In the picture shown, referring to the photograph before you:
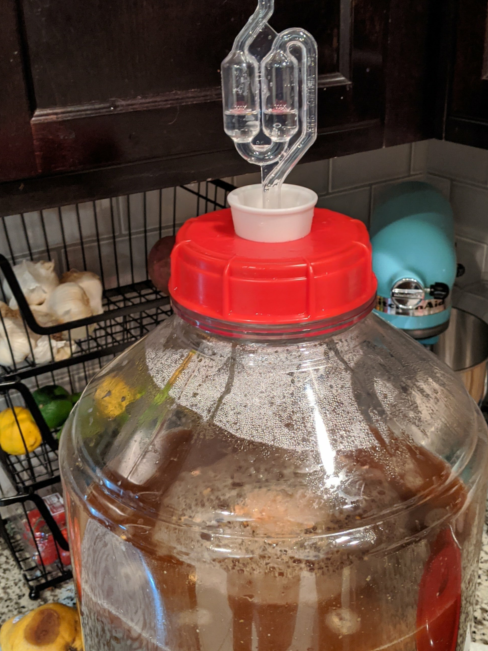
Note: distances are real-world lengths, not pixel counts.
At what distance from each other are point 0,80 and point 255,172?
268 mm

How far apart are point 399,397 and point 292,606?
0.17 meters

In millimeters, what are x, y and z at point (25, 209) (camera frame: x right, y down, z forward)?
(-183, -98, 638)

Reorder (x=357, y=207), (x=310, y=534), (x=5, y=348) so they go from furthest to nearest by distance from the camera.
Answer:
(x=357, y=207)
(x=5, y=348)
(x=310, y=534)

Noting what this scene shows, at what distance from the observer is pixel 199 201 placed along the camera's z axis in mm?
1061

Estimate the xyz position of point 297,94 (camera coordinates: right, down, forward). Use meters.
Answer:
(0.04, -0.17, 0.55)

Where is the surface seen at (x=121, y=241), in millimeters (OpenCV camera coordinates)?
(-166, -115, 1026)

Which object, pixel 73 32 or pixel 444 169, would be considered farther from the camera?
pixel 444 169

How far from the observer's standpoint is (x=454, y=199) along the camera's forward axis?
127 centimetres

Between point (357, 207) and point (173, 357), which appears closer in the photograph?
point (173, 357)

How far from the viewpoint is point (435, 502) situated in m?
0.53

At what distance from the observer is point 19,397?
3.28 feet

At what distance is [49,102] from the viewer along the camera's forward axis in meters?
0.60

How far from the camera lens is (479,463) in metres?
0.59

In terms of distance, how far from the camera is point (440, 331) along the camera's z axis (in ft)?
3.40

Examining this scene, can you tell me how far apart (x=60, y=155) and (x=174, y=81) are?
4.8 inches

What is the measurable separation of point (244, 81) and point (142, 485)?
301 mm

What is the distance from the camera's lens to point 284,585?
1.62 ft

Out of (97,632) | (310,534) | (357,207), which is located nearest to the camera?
(310,534)

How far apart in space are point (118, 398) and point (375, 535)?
23 centimetres

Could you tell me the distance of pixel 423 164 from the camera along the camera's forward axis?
1.30 m

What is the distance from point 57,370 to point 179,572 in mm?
568
